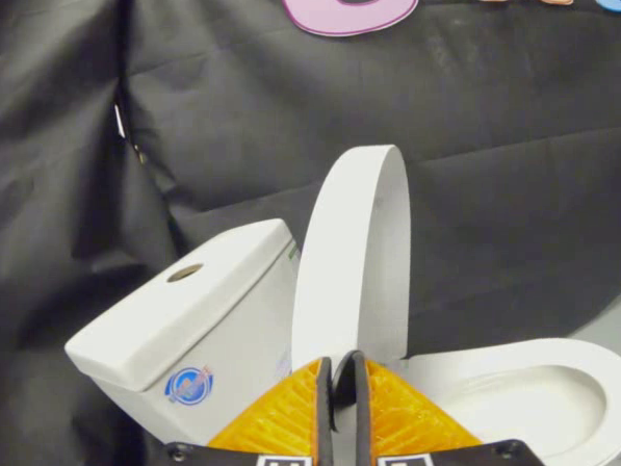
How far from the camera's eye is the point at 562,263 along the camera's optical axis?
0.662 metres

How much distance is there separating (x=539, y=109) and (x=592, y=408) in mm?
653

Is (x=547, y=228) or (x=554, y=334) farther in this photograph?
(x=554, y=334)

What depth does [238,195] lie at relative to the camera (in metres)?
0.663

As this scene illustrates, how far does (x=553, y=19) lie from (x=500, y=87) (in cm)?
28.9

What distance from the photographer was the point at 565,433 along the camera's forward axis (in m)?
0.276

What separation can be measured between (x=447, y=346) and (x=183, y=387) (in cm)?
70.2

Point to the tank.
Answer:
[197, 312]

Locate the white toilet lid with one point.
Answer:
[353, 260]

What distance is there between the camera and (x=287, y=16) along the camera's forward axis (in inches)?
21.48

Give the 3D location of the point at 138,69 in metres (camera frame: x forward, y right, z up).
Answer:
(0.578, -0.377, 0.392)

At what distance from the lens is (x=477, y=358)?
0.418 metres

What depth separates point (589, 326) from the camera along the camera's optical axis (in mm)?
726

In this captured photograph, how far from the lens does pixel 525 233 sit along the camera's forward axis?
2.118ft

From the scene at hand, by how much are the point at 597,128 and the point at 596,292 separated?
51.6cm

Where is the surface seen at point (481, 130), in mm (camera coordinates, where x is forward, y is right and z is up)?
(588, 333, 236)

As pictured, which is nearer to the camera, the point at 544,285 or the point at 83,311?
the point at 83,311

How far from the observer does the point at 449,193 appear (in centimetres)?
63.4

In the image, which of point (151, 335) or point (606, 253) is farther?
point (606, 253)
